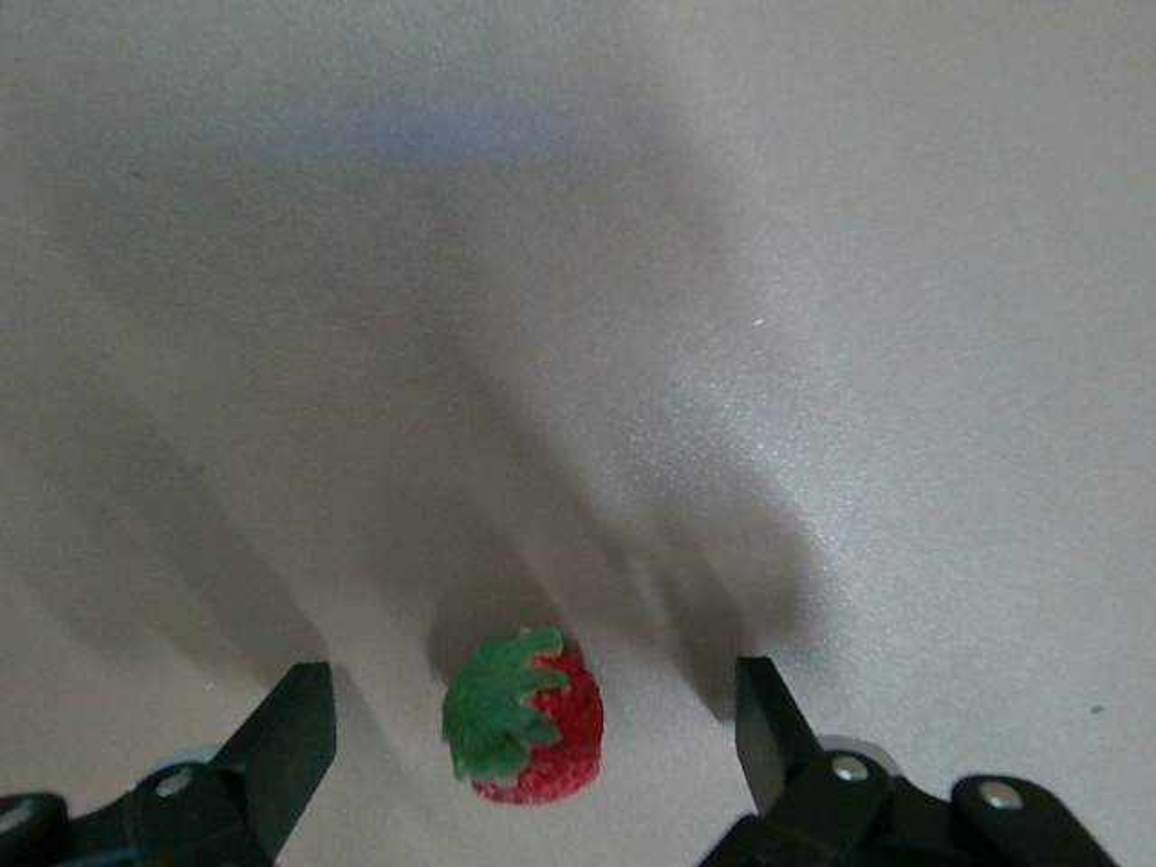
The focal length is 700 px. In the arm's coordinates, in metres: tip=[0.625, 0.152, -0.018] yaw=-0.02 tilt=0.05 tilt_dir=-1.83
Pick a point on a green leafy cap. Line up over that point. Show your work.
Green leafy cap: at (526, 719)
Going straight down, the gripper lands at: (536, 690)
Offset right in the picture ≈ 0.001 m
Offset up in the picture ≈ 0.016 m, after correcting for the viewing angle (in raw pixels, the point is below the landing spot)
Picture right, in the arm's axes = (cos(yaw), sin(yaw)) = (cos(-0.02), sin(-0.02)) = (1.000, -0.020)
Picture up, in the arm's axes = (-sin(yaw), cos(yaw)) = (0.020, 1.000)
Move = offset right * picture right + offset up * picture up = 0.001 * (1.000, -0.020) + 0.016 * (0.020, 1.000) = (0.001, 0.016) m
Target = tip + move = (0.625, 0.152) + (0.001, 0.016) = (0.626, 0.168) m
Distance to move = sqrt(0.001^2 + 0.016^2) = 0.016 m
Lined up before moving (within 0.02 m)? 0.016 < 0.02, so yes
